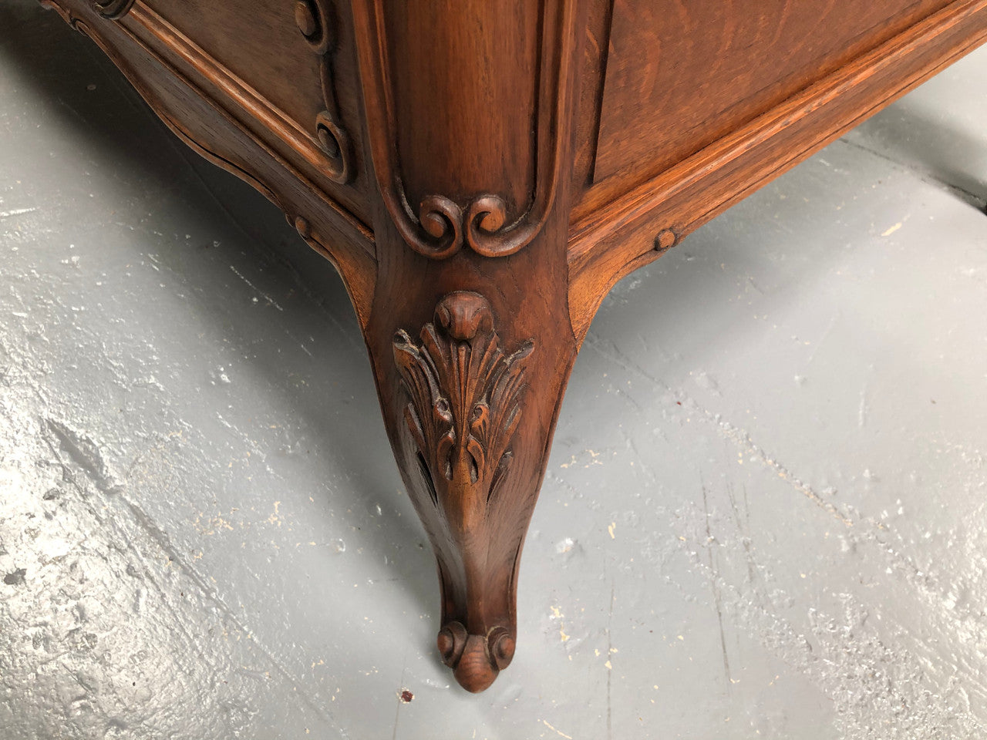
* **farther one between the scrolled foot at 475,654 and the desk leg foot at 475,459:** the scrolled foot
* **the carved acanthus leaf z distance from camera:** 15.8 in
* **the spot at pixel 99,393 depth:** 25.6 in
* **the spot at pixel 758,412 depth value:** 26.5 in
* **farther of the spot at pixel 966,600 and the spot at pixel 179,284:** the spot at pixel 179,284
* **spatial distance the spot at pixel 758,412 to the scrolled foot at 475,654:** 10.2 in
